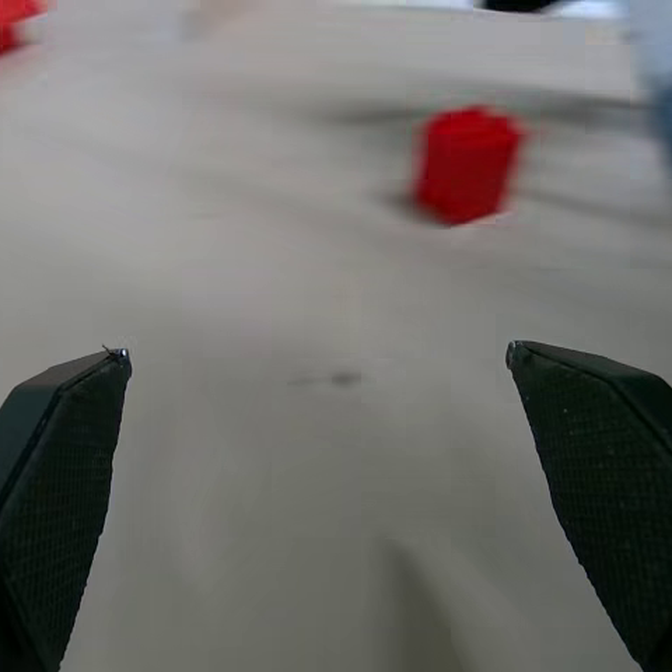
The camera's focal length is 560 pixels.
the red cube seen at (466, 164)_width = 37 mm
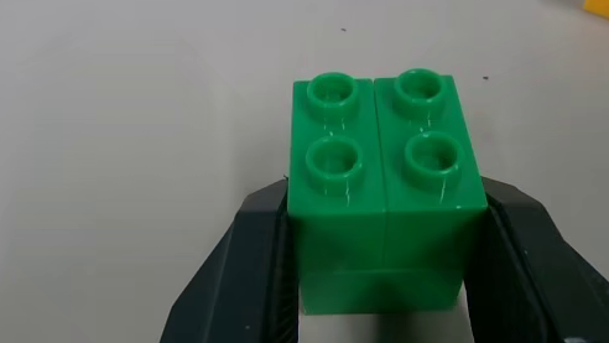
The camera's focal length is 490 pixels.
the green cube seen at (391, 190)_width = 31 mm
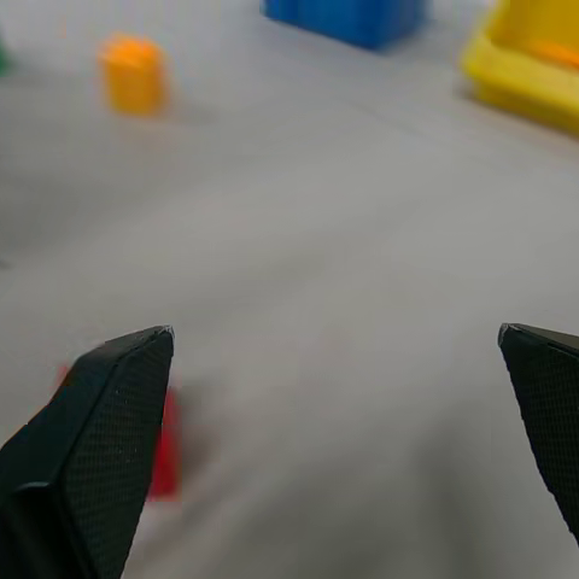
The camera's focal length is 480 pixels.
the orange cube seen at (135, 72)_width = 43 mm
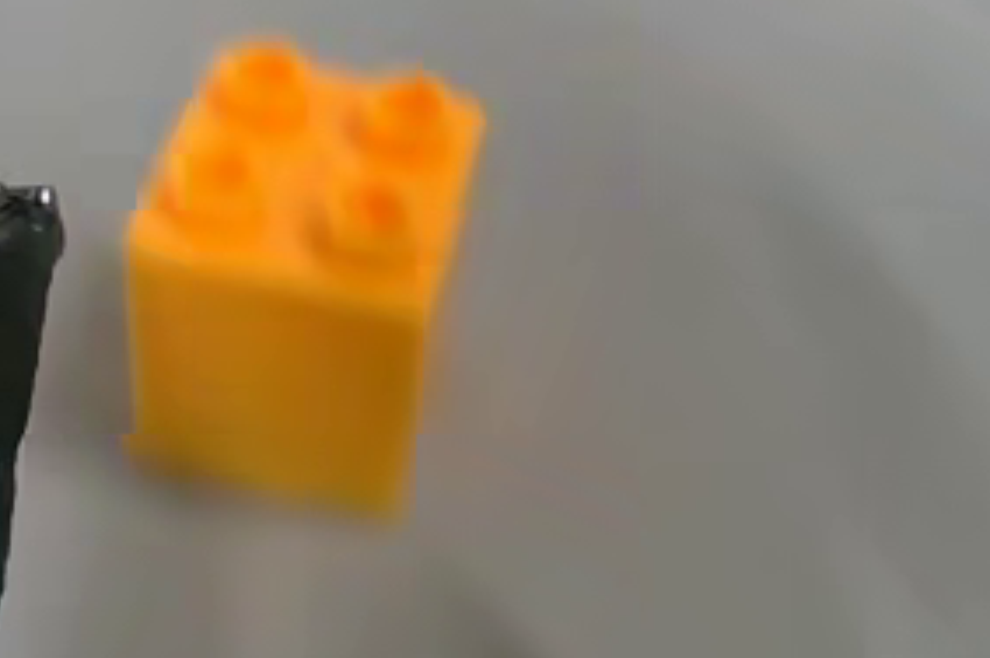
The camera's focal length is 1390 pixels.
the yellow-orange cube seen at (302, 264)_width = 30 mm
